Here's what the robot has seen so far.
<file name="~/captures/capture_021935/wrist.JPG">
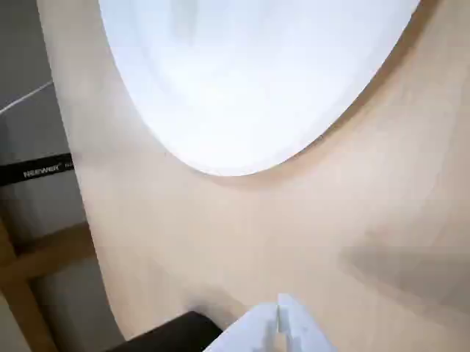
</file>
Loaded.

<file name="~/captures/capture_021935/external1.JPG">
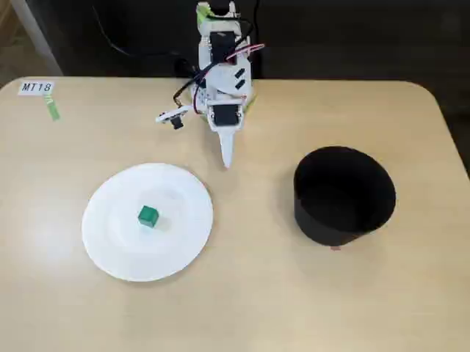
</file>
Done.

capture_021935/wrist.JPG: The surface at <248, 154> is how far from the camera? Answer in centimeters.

approximately 12.3 centimetres

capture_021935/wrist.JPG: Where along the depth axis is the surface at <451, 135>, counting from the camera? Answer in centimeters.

approximately 8.0 centimetres

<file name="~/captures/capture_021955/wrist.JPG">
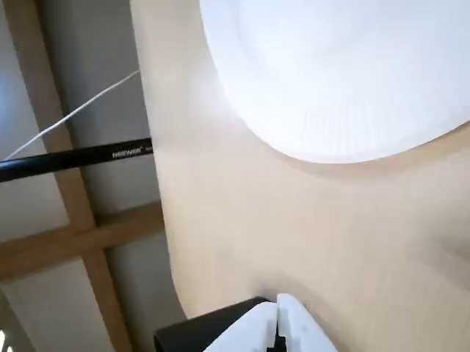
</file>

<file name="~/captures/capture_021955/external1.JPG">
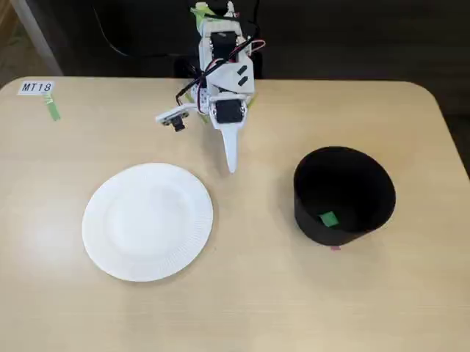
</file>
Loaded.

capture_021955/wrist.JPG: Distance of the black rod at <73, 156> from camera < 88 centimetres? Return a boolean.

true

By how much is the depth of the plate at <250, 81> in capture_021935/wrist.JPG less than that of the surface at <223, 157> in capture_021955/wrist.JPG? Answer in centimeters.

9.5 centimetres

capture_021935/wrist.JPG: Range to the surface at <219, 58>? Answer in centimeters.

approximately 12.5 centimetres

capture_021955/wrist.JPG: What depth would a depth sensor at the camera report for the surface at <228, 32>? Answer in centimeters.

approximately 16.0 centimetres

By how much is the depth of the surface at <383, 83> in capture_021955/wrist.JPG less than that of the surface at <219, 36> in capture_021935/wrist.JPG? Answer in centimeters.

2.3 centimetres

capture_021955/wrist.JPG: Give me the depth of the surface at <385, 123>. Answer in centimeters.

approximately 9.9 centimetres

